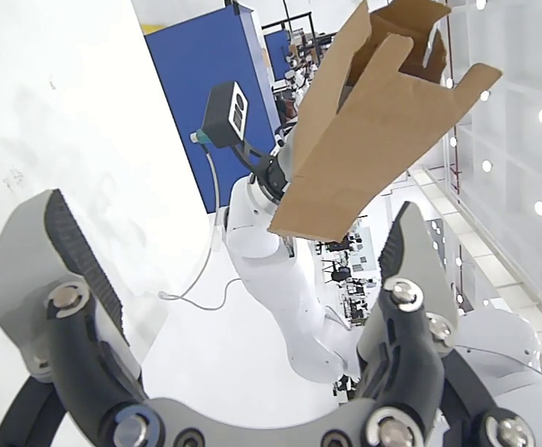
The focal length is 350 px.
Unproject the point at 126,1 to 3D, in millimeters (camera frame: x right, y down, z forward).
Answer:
(-260, -397, 585)

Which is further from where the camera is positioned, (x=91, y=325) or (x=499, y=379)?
(x=499, y=379)

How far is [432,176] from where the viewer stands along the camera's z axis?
729.6 centimetres

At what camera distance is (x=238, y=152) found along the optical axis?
0.385 m

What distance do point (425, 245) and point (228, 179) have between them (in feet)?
3.628

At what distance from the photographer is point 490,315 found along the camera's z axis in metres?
0.522

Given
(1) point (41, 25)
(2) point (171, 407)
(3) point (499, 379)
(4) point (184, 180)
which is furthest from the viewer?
(4) point (184, 180)

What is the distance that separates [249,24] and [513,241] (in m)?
6.547

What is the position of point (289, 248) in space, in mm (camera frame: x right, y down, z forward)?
(26, 34, 477)

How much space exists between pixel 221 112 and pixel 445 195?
25.841ft

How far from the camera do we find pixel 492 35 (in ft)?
17.450

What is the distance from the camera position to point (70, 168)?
1.319 feet

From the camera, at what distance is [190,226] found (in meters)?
0.689

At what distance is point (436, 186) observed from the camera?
7.327 metres

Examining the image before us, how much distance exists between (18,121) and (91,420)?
0.382 m

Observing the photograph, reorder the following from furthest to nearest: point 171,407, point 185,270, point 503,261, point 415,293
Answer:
1. point 503,261
2. point 185,270
3. point 415,293
4. point 171,407

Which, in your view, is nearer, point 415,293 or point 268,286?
point 415,293

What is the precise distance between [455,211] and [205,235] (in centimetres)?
753.5

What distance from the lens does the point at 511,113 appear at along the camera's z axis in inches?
210.36

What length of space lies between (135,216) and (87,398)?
0.481 metres

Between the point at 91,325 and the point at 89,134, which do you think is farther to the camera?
the point at 89,134

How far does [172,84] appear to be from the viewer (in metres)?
1.054

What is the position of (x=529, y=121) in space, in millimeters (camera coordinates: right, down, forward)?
(3830, -1504, 5027)
